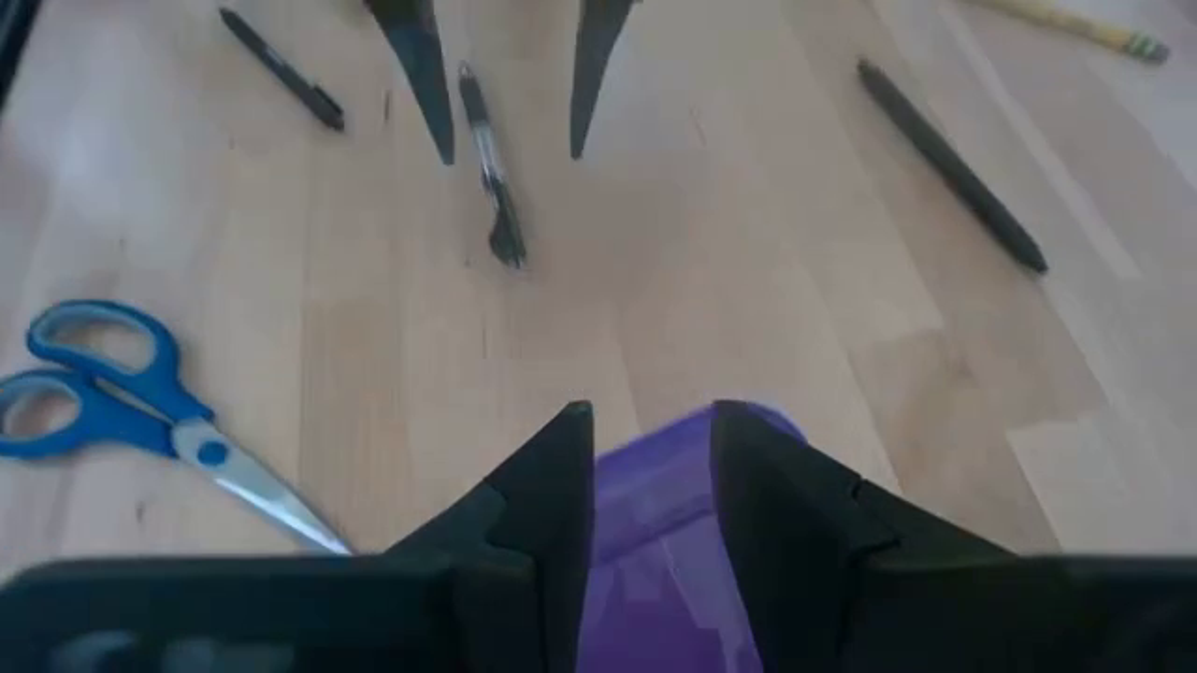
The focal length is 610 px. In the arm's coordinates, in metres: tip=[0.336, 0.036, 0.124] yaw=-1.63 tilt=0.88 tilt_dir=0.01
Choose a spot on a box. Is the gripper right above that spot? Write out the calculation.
Box: at (653, 543)
Spot straight below the gripper: (658, 566)
Offset right in the image ≈ -0.002 m
Offset up in the image ≈ 0.009 m
Image right, in the arm's axes = (cos(yaw), sin(yaw)) = (cos(-1.63), sin(-1.63)) = (-0.059, -0.998)
Image up, in the arm's axes = (-sin(yaw), cos(yaw)) = (0.998, -0.059)
Move = offset right × image right + offset up × image up = -0.002 × (-0.059, -0.998) + 0.009 × (0.998, -0.059) = (0.009, 0.001) m
Target = tip + move = (0.336, 0.036) + (0.009, 0.001) = (0.345, 0.037) m
Length of the move = √(0.009² + 0.001²) = 0.009 m
Lined up (within 0.02 m)? 0.009 < 0.02, so yes
